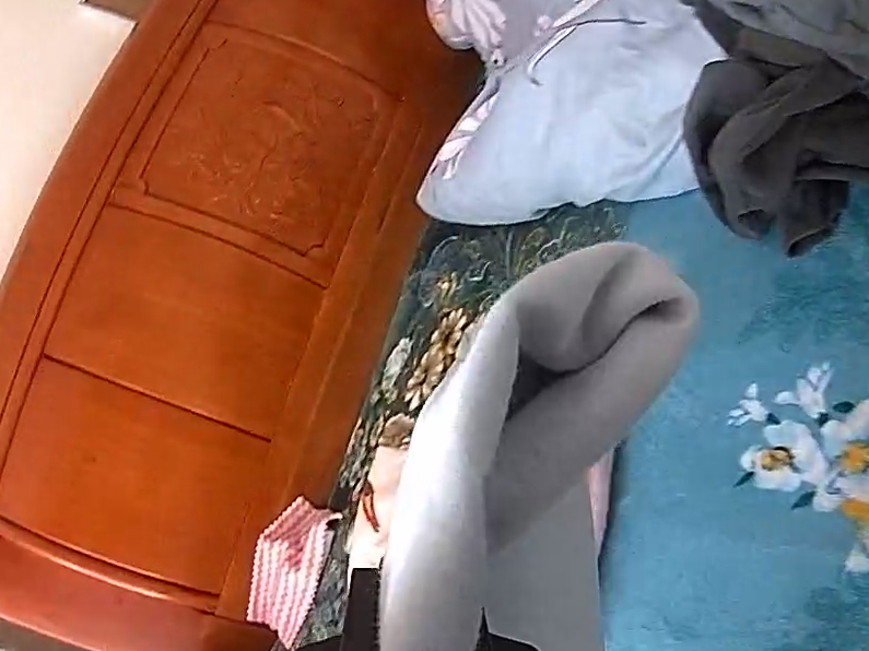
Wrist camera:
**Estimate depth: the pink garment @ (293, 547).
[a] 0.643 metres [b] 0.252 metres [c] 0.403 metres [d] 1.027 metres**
[d]

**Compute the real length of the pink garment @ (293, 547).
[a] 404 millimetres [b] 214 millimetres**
[b]

